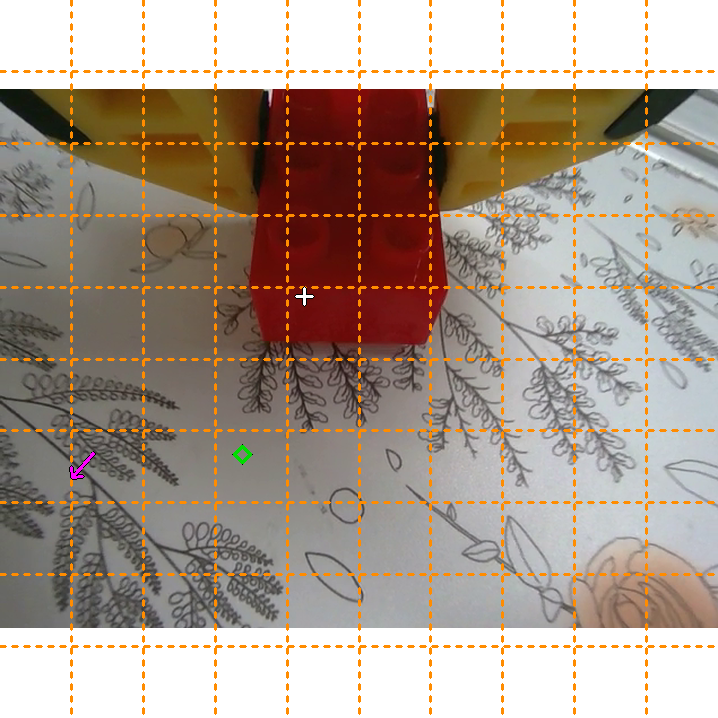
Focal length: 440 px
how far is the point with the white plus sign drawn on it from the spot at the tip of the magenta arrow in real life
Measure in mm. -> Just about 51 millimetres.
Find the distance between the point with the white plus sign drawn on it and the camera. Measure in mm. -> Estimated at 75 millimetres.
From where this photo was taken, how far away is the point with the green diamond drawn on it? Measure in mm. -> Around 79 millimetres.
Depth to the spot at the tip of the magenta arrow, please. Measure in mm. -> Looks like 75 millimetres.
